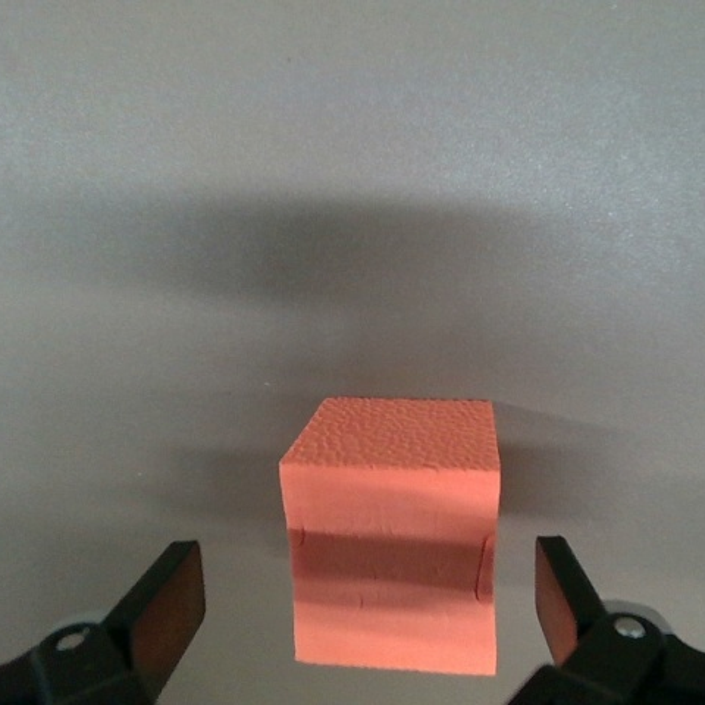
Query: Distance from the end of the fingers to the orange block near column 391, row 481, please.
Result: 0.03 metres.
